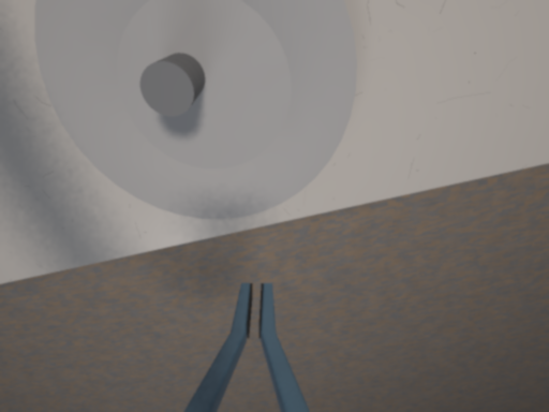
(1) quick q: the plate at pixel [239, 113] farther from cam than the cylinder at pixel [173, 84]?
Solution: yes
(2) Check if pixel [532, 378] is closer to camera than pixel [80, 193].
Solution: no
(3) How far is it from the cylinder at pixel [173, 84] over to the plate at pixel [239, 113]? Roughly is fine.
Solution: 8 cm
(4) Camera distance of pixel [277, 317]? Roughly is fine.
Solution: 141 cm
